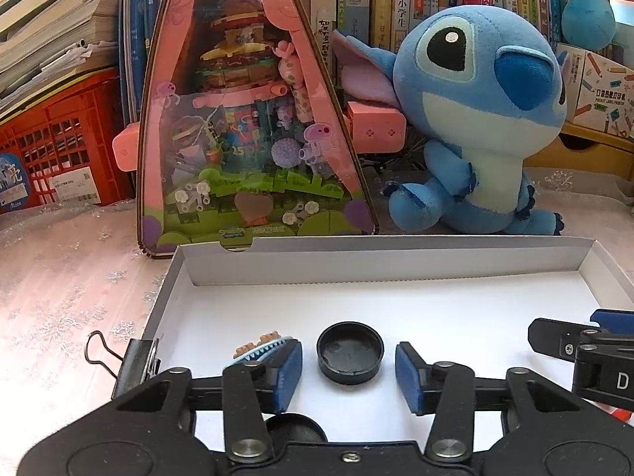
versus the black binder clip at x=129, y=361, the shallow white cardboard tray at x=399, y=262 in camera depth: farther
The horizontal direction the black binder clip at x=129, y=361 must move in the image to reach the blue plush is right.
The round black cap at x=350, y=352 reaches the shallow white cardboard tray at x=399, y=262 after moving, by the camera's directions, 3 cm to the right, 5 cm up and 4 cm forward.
